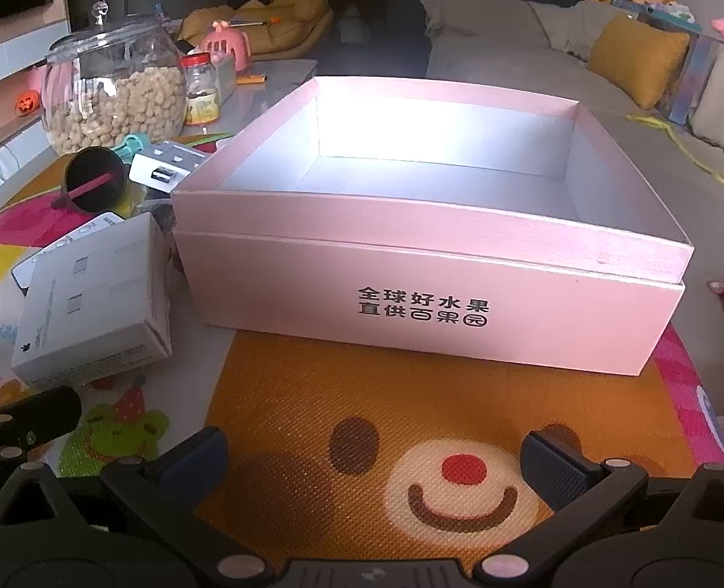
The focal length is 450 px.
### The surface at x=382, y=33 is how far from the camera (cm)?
335 cm

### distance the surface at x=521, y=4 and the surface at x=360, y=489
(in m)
2.12 m

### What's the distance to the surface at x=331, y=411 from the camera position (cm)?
16 cm

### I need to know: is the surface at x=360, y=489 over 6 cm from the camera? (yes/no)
Yes

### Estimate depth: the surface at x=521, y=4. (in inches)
63 in

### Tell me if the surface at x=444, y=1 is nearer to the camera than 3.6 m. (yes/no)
Yes

